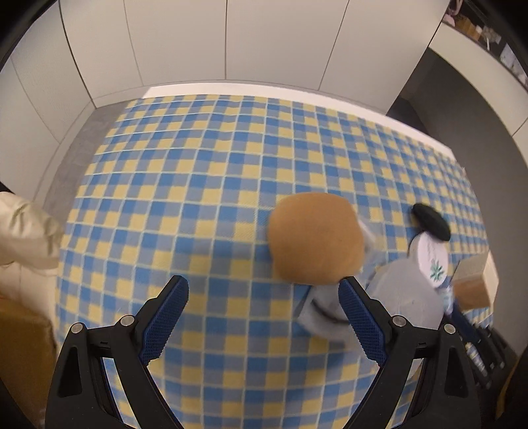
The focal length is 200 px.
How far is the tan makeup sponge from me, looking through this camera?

5 inches.

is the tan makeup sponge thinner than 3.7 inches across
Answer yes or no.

Yes.

